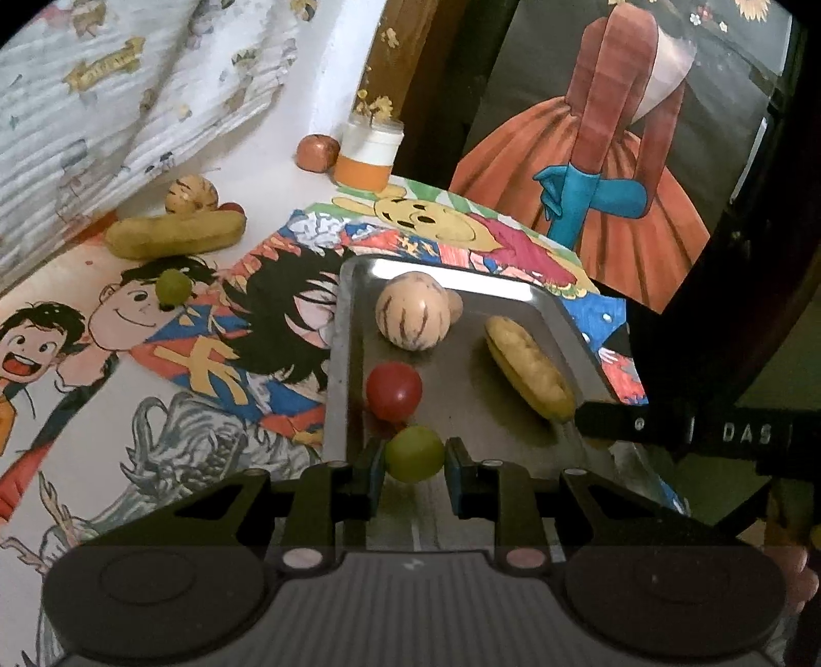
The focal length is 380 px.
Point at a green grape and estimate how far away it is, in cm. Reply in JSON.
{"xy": [174, 288], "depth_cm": 20.7}
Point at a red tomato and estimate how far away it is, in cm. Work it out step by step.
Location: (394, 391)
Endpoints: (380, 420), (405, 363)
Size in pixels = sqrt((405 - 380)**2 + (420 - 363)**2) = 62 px
Real size ~ 3.2 cm
Depth = focal length * real size / size in pixels = 380 * 3.2 / 62 = 19.6 cm
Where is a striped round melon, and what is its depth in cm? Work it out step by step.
Location: (413, 318)
Endpoints: (383, 289), (446, 334)
Size in pixels = sqrt((446 - 383)**2 + (334 - 289)**2) = 77 px
Real size ~ 5.0 cm
Depth = focal length * real size / size in pixels = 380 * 5.0 / 77 = 24.7 cm
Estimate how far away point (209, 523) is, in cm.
6.5
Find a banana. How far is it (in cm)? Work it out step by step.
Location: (529, 367)
Endpoints: (510, 384), (546, 355)
Size in pixels = sqrt((546 - 510)**2 + (384 - 355)**2) = 46 px
Real size ~ 2.9 cm
Depth = focal length * real size / size in pixels = 380 * 2.9 / 46 = 24.0 cm
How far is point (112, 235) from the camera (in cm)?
21.9
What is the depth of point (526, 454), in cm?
21.0
